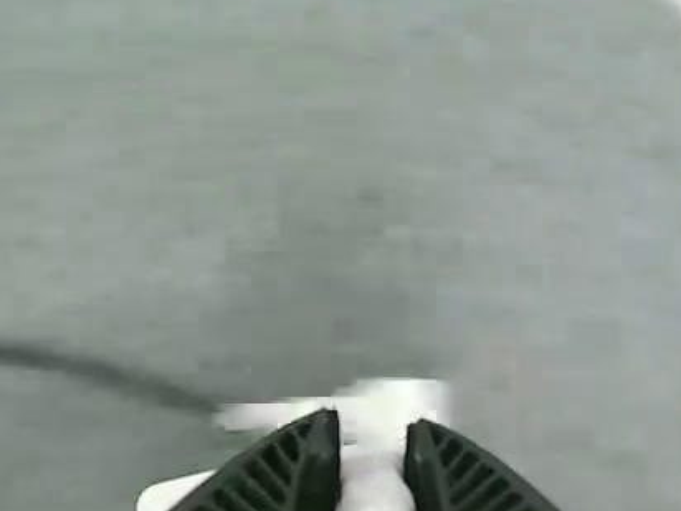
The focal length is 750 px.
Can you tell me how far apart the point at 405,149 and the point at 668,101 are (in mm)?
125

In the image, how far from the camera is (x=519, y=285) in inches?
10.61

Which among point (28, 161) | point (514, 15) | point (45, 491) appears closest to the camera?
point (45, 491)

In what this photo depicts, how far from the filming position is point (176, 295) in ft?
0.804

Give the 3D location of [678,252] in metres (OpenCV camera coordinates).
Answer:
(0.133, -0.001, 0.288)

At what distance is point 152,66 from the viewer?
277 millimetres

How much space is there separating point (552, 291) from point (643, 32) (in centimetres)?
14.0

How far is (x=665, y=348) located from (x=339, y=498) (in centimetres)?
19.2

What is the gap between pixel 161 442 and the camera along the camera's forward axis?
22.7cm

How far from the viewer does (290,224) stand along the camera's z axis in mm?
262

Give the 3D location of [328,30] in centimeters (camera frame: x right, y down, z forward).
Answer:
(-0.5, -8.7, 29.7)

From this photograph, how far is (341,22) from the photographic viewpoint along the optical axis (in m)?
0.299

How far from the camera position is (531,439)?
0.247 m

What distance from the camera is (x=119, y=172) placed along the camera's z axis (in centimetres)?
25.9

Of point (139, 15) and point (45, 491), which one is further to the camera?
point (139, 15)

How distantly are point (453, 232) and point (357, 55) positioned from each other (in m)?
0.080

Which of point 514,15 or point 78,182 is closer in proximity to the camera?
point 78,182

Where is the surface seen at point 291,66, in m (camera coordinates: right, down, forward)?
(-0.018, -0.071, 0.287)

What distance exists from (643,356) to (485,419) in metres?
0.068

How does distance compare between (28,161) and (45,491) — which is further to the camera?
(28,161)

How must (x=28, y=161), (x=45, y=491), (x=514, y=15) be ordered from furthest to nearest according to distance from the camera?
(x=514, y=15) → (x=28, y=161) → (x=45, y=491)

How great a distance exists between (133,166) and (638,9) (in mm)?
232

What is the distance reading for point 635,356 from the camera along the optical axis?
26.6 centimetres
